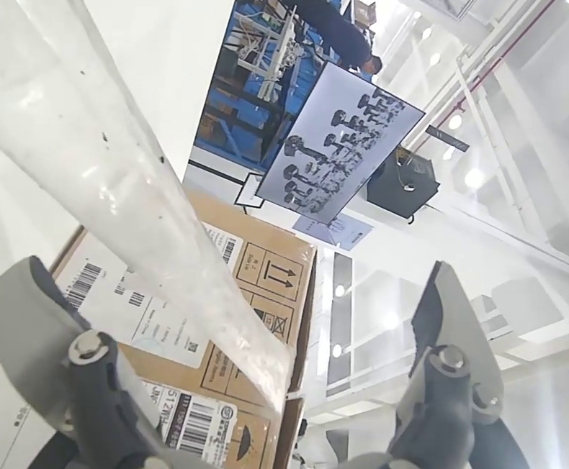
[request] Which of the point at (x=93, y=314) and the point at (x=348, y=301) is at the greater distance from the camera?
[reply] The point at (x=348, y=301)
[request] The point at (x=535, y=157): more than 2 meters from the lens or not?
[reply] Yes
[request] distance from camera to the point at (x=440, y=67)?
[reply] About 5.42 meters
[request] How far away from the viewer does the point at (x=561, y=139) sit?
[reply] About 4.33 meters
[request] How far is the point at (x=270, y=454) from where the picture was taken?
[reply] About 0.19 meters
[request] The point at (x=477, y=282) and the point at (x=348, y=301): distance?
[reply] About 1.89 meters
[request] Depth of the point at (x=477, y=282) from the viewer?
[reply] About 4.79 meters
